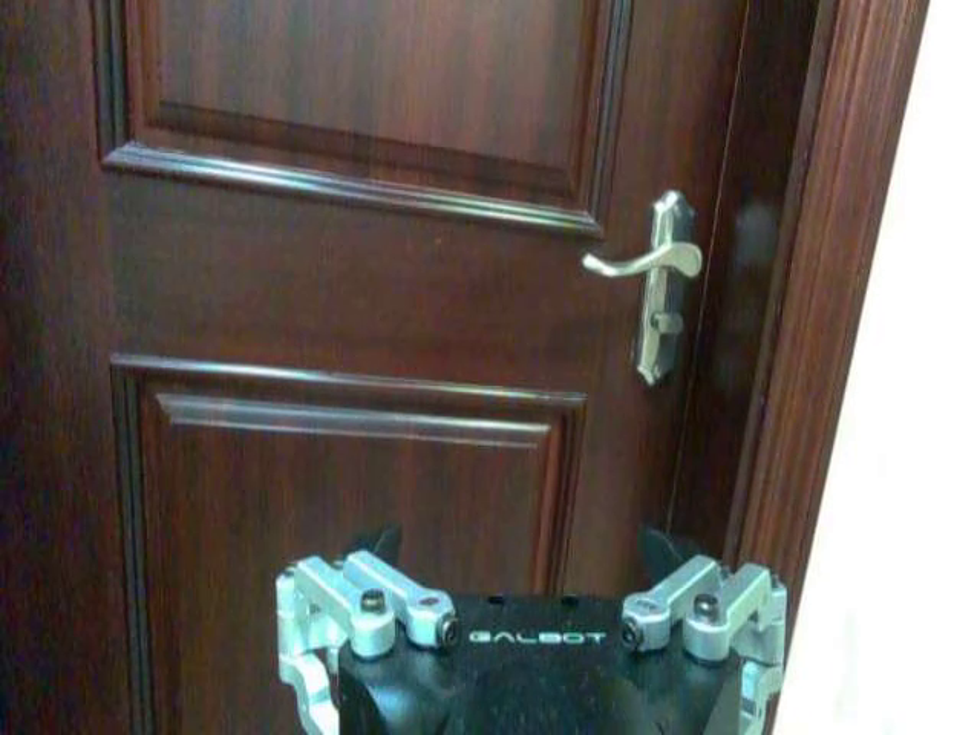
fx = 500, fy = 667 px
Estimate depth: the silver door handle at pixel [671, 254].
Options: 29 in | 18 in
18 in
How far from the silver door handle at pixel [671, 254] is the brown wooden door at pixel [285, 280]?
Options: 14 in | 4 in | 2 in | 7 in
14 in
